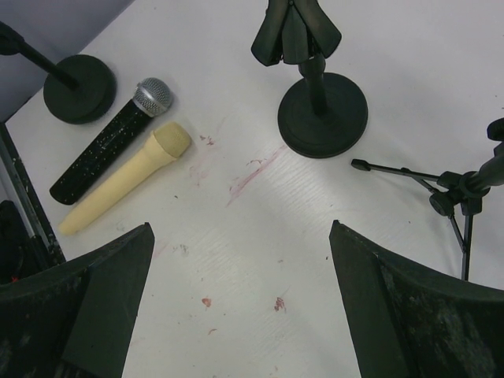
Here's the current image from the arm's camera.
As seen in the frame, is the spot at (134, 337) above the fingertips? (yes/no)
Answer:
No.
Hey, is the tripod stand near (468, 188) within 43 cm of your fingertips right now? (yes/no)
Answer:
Yes
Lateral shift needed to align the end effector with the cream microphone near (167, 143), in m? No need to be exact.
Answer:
About 0.10 m to the left.
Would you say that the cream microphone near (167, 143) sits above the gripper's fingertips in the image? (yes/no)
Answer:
Yes.
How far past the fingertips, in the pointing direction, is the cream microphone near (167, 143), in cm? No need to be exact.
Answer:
22 cm or so.
